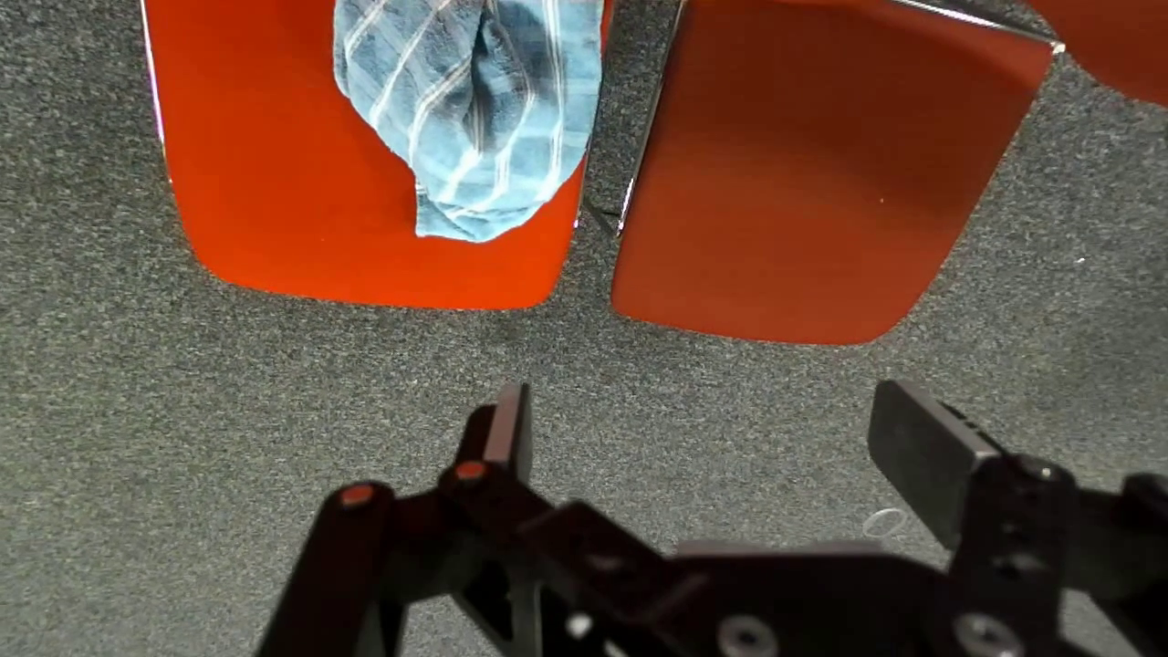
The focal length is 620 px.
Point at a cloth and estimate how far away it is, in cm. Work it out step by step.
Position in the image: (474, 128)
Edge pixels: (365, 121), (593, 121)
Span in the image = 593 − 365 = 228 px
True span ≈ 22.7 cm
Distance from the camera = focal length × true span / span in the image = 620 × 22.7 / 228 = 61.7 cm
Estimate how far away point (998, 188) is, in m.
1.28
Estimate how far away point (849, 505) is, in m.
1.83
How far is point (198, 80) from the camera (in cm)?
60.5
